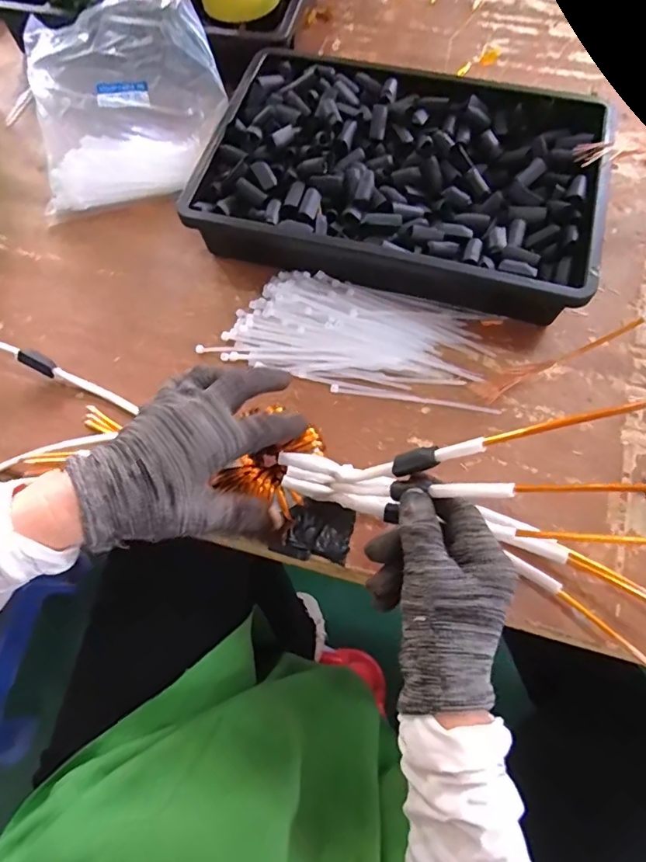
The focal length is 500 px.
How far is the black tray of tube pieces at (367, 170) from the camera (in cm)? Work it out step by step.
Edge pixels: (202, 154), (606, 217)
Physical size ≈ 40.0 cm
Apparent size = √((606 - 202)² + (217 - 154)²) = 409 px
Distance = focal length · physical size / apparent size = 500 · 40.0 / 409 = 48.9 cm
